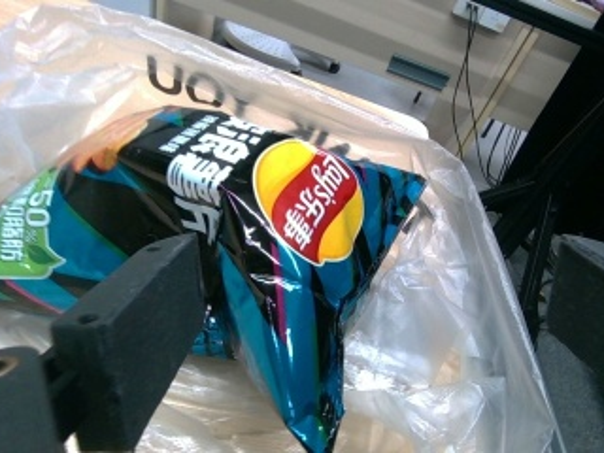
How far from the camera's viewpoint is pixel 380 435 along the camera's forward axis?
19.4cm

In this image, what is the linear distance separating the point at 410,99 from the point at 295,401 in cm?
224.5

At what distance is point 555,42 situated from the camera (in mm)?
1200

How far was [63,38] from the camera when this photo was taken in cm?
23.9

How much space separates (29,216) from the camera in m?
0.177

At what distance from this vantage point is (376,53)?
4.416 feet

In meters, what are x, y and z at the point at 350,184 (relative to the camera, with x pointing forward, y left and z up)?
(0.187, -0.022, 0.019)

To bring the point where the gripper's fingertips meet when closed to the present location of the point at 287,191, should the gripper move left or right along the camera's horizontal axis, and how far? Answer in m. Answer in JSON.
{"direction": "left", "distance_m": 0.024}

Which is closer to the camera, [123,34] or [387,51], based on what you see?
[123,34]

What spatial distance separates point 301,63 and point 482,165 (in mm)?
1006

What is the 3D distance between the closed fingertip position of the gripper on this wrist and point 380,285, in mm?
124

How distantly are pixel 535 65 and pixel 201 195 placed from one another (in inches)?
56.99

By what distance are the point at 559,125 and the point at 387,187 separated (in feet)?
3.705

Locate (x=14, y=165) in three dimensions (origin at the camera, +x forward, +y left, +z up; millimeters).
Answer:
(224, 147, 32)

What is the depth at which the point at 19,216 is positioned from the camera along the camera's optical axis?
0.178 metres

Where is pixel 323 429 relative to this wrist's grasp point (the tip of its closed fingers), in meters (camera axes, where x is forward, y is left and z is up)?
(0.021, 0.012, -0.059)

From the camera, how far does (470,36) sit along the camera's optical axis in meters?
1.243

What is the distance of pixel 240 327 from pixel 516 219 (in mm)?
1230

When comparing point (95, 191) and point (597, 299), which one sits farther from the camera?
point (95, 191)

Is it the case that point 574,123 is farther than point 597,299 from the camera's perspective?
Yes

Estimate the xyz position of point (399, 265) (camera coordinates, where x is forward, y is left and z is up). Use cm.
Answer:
(23.8, -5.8, -2.3)

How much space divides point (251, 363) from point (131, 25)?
0.732 ft

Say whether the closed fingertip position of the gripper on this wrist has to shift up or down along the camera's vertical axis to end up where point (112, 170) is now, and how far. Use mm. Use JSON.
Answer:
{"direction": "up", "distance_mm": 29}

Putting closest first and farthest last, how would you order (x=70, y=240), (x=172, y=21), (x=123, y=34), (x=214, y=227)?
(x=214, y=227)
(x=70, y=240)
(x=123, y=34)
(x=172, y=21)

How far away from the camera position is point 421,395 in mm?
200

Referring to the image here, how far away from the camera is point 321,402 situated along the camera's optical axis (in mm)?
136

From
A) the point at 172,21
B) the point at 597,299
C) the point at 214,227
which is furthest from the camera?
the point at 172,21
